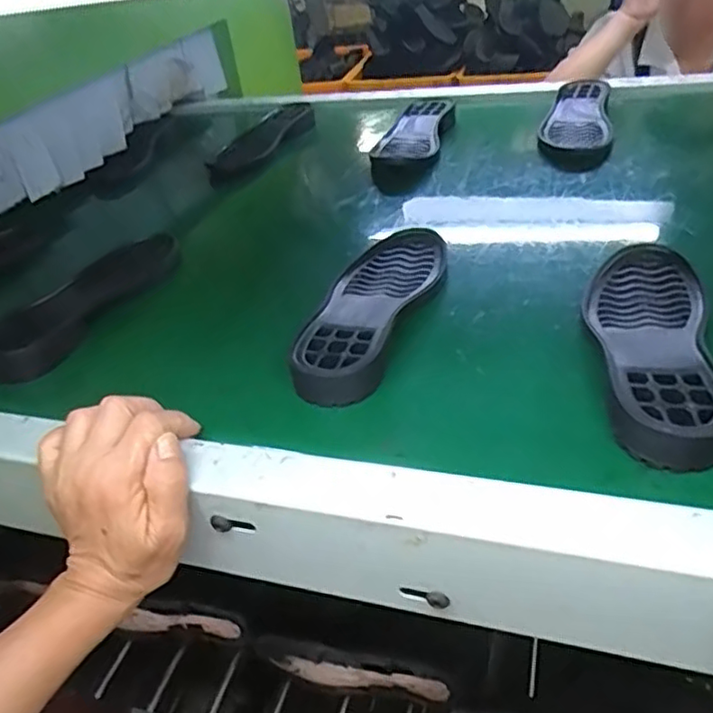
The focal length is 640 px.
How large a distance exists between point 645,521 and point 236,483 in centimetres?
21.6

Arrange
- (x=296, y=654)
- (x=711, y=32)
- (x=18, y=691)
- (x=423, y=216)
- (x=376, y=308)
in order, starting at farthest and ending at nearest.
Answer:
(x=711, y=32)
(x=423, y=216)
(x=296, y=654)
(x=376, y=308)
(x=18, y=691)

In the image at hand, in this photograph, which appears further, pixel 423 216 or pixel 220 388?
pixel 220 388

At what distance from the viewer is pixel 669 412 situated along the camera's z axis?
351 millimetres

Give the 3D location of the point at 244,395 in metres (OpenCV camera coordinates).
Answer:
(-0.289, 0.101, 1.640)

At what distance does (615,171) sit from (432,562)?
20.36 inches

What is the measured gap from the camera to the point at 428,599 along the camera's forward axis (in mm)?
360

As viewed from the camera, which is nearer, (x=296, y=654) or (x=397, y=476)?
(x=397, y=476)

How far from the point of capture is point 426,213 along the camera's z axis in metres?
1.044

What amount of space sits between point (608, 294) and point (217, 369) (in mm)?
1245

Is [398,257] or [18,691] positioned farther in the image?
[398,257]

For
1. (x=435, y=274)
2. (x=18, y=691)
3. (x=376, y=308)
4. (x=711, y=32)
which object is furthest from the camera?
(x=711, y=32)

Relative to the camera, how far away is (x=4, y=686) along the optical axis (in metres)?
0.318

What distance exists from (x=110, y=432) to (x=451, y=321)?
0.256 m

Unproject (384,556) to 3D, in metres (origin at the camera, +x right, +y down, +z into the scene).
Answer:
(0.015, 0.110, 0.353)

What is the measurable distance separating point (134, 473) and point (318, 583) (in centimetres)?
12.8

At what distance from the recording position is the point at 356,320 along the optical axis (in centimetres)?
46.4

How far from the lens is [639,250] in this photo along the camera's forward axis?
51.8cm

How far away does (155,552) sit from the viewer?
360 millimetres

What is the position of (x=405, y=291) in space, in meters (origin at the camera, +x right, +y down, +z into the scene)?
(0.040, -0.052, 0.514)

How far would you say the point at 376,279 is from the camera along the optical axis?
544 millimetres

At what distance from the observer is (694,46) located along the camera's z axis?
4.018ft

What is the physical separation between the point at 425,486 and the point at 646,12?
1.149 metres
